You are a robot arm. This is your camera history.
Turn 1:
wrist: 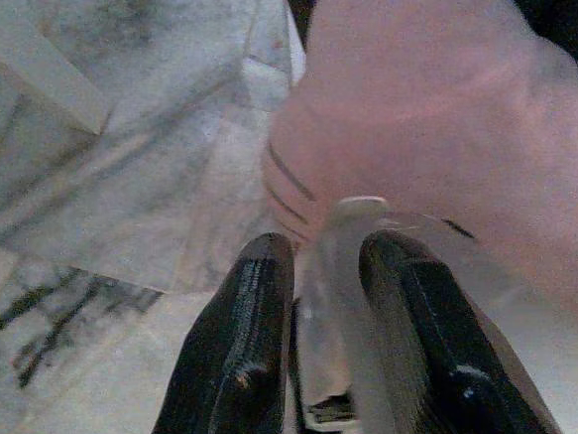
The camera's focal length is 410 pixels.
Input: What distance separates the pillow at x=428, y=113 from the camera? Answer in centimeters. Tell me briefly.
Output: In camera coordinates, the pillow at x=428, y=113 has a depth of 27.1 centimeters.
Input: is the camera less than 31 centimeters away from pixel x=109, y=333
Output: Nope.
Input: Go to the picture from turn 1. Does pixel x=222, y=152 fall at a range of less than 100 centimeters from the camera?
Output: Yep.
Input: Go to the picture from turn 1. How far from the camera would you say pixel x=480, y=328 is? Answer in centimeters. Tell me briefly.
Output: The camera is separated from pixel x=480, y=328 by 6.3 centimeters.
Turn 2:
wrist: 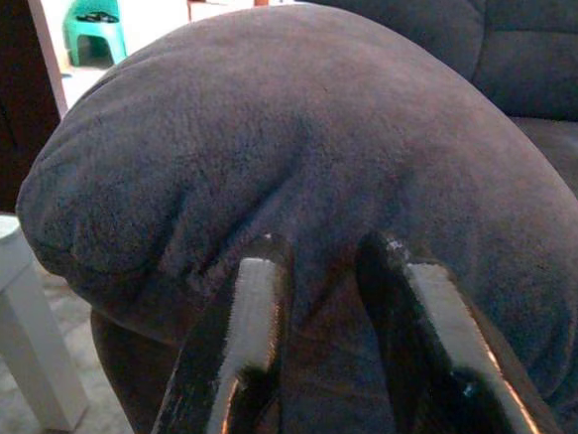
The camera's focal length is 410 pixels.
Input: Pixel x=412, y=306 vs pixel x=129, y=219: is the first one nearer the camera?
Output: Yep.
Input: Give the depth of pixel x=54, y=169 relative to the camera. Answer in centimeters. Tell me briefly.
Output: Relative to the camera, pixel x=54, y=169 sits at a depth of 14.9 centimeters.
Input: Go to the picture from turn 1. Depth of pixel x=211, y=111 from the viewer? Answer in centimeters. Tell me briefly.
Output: The camera is separated from pixel x=211, y=111 by 62.2 centimeters.
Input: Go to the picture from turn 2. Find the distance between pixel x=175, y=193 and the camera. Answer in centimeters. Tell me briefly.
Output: The z-distance from the camera to pixel x=175, y=193 is 13.4 centimeters.
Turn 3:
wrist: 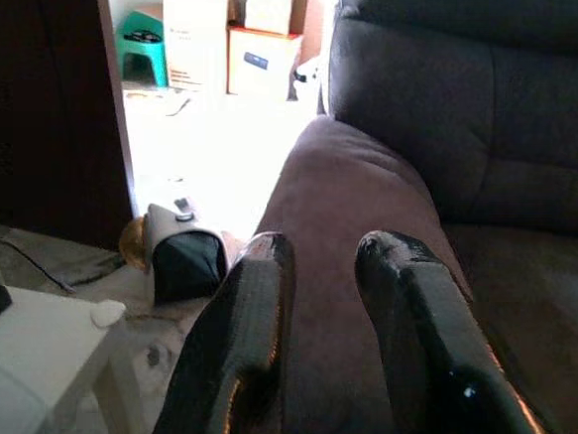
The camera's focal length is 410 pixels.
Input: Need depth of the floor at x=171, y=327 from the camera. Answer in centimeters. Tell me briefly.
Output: Relative to the camera, the floor at x=171, y=327 sits at a depth of 108.7 centimeters.
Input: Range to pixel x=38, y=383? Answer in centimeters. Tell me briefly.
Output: The depth of pixel x=38, y=383 is 53.4 centimeters.
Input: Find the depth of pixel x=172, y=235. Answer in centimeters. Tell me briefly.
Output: The camera is separated from pixel x=172, y=235 by 102.4 centimeters.
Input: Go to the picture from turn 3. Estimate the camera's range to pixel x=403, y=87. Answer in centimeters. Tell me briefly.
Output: The depth of pixel x=403, y=87 is 73.1 centimeters.
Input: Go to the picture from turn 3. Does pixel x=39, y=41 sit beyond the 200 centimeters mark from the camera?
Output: Nope.
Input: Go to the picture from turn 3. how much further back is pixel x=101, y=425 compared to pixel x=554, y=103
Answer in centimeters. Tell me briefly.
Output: The depth gap between pixel x=554, y=103 and the farther pixel x=101, y=425 is 13.9 centimeters.
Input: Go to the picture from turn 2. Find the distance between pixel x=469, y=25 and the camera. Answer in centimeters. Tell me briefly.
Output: The z-distance from the camera to pixel x=469, y=25 is 61.6 centimeters.
